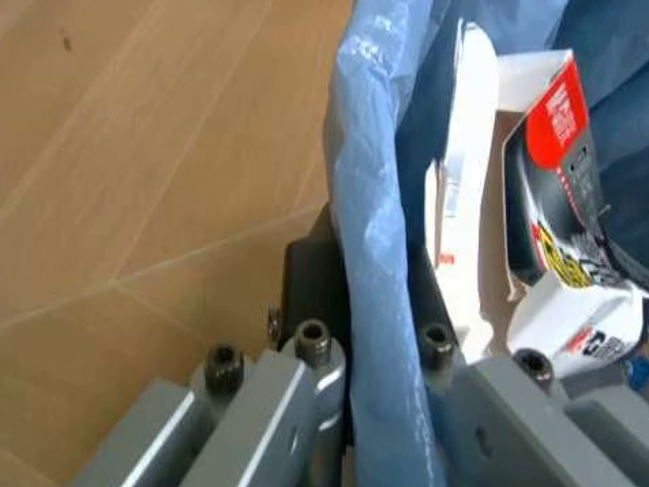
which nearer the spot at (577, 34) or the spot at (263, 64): The spot at (577, 34)
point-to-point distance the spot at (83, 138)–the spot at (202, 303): 218 mm
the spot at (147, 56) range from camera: 570 mm
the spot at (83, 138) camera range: 511 mm
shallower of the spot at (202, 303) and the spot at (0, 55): The spot at (202, 303)
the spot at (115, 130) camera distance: 521 mm
